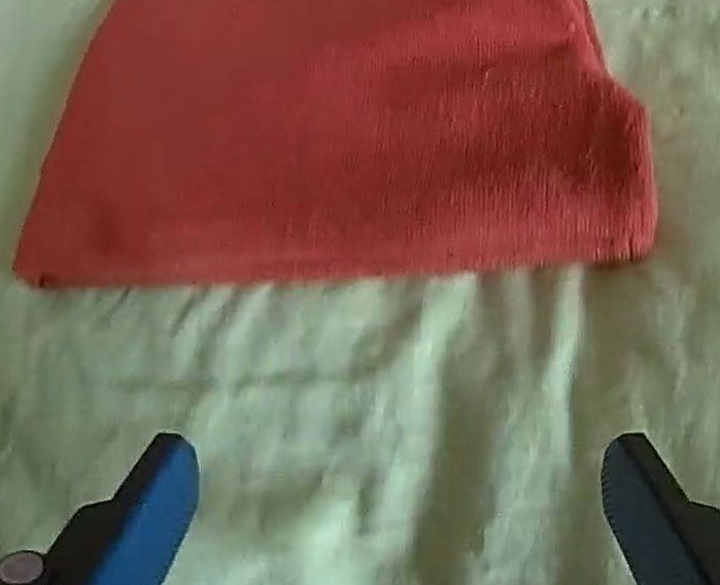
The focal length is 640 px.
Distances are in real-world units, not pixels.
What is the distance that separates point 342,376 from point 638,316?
89 mm

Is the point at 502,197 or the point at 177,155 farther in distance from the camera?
the point at 177,155

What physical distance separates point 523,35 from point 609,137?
0.198 feet

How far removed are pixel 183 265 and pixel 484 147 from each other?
0.106m

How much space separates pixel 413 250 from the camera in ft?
0.609

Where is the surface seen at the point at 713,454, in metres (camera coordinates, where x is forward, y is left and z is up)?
(0.135, -0.086, -0.041)

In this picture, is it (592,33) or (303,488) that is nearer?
(303,488)

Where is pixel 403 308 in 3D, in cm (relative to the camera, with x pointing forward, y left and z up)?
(20.0, -1.4, -0.5)

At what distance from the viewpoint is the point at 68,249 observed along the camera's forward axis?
223 mm

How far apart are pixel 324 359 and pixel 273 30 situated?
0.132 meters

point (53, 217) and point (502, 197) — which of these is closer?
point (502, 197)

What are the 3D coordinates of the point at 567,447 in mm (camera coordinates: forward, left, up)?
(155, -53, -41)

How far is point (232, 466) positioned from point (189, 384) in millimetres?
36

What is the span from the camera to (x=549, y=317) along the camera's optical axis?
0.586 feet

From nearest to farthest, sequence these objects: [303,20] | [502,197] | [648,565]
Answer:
[648,565] < [502,197] < [303,20]

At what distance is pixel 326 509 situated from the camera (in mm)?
171

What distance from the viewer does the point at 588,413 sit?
0.157 metres

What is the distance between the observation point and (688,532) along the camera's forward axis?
77 mm

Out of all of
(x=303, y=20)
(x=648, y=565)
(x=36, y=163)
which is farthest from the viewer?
(x=36, y=163)

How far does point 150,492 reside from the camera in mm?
95

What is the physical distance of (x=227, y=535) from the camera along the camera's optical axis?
0.569 ft

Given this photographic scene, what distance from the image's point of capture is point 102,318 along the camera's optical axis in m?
0.234

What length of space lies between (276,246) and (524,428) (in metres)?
0.092
